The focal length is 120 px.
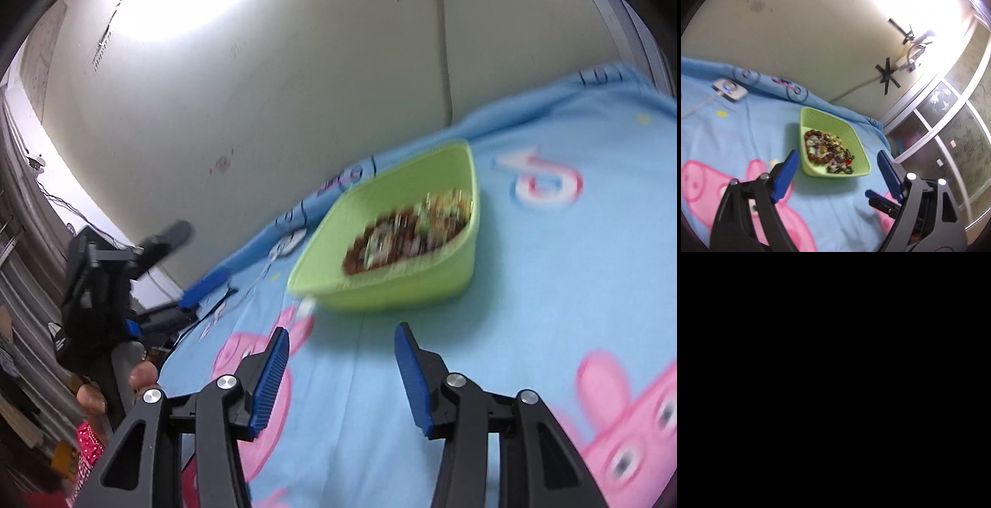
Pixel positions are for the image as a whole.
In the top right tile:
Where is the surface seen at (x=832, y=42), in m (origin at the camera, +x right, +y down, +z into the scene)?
(-0.013, -0.214, 0.269)

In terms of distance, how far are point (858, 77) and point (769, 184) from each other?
0.411 m

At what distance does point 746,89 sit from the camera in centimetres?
22.7

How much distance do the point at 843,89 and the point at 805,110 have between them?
7.72 inches

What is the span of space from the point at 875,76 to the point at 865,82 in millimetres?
49

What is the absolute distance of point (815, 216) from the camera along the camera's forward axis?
156 millimetres

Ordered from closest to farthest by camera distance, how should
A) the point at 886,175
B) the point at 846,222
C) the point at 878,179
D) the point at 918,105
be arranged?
the point at 886,175 → the point at 846,222 → the point at 878,179 → the point at 918,105

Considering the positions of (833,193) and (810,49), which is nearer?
(833,193)

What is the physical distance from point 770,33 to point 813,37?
0.110m

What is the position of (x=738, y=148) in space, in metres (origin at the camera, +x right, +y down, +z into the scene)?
(-0.168, 0.043, 0.147)

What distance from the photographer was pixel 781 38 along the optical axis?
210 mm

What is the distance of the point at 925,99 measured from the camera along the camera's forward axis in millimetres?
550

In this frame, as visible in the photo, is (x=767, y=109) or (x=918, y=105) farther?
(x=918, y=105)

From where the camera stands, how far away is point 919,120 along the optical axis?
0.576 metres

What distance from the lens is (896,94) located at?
570 mm

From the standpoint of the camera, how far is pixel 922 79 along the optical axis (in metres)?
0.531

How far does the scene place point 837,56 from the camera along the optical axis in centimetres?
31.0
